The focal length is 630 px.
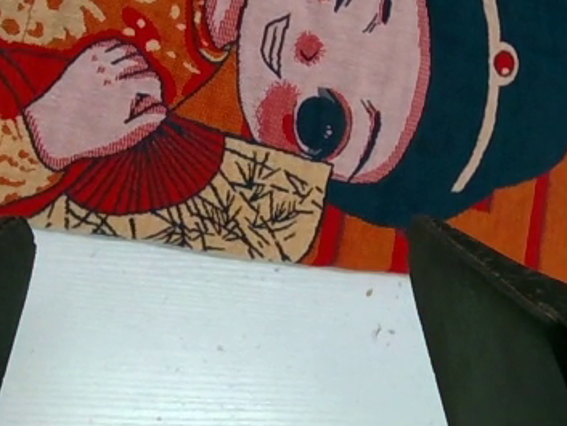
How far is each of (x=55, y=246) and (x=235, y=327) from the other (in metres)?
0.115

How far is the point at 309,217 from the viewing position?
0.380 meters

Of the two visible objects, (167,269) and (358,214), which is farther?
(358,214)

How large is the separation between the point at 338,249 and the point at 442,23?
0.168 metres

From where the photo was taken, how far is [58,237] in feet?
1.056

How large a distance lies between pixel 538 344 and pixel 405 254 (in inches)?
12.94

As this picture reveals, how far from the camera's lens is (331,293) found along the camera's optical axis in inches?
15.86

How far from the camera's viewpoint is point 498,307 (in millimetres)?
103

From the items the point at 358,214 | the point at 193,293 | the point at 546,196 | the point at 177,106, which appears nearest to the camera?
the point at 177,106

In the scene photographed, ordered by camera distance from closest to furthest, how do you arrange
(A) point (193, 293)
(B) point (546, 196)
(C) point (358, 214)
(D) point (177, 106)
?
(D) point (177, 106) < (A) point (193, 293) < (C) point (358, 214) < (B) point (546, 196)

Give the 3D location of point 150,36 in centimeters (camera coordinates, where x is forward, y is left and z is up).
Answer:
(32.5, 7.1, 9.4)

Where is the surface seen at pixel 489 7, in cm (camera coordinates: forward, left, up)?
(43.5, -14.3, 14.3)

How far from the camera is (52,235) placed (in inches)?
12.61

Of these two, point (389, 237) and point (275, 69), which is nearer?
point (275, 69)

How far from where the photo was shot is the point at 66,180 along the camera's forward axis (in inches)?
12.26

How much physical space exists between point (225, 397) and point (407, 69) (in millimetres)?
233

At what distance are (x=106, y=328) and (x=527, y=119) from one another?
32.4 cm

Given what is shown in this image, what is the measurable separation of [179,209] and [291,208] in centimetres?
6.9

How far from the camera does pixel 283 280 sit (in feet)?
1.268

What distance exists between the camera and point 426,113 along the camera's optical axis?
41.8 centimetres

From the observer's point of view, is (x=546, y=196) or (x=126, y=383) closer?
(x=126, y=383)

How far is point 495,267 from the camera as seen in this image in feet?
0.362

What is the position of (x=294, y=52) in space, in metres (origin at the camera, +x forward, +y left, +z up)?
(0.368, -0.006, 0.095)
